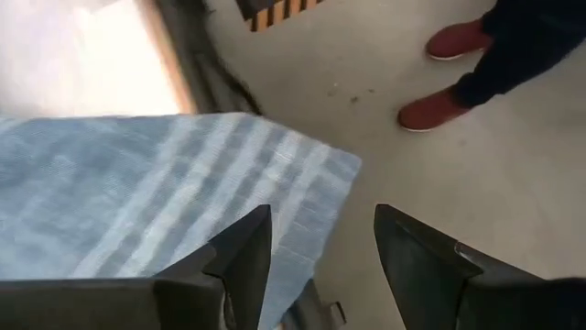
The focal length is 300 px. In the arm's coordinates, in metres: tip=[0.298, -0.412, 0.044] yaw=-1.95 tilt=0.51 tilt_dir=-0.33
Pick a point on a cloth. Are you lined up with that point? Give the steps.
Cloth: pixel (124, 188)
Going straight down, the gripper lands at: (318, 218)
Gap right in the image ≈ -0.098 m
Gap up in the image ≈ 0.016 m
Image right, in the arm's axes = (cos(yaw), sin(yaw)) = (cos(-1.95), sin(-1.95)) = (-0.370, -0.929)
Image up, in the arm's axes = (-sin(yaw), cos(yaw)) = (0.929, -0.370)
Move = gap right × image right + gap up × image up = -0.098 × (-0.370, -0.929) + 0.016 × (0.929, -0.370) = (0.051, 0.085) m
New position = tip + move = (0.298, -0.412) + (0.051, 0.085) = (0.349, -0.327) m
Distance to move = √(0.051² + 0.085²) = 0.099 m
Lined up (within 0.02 m)? 0.099 ≥ 0.02, so no
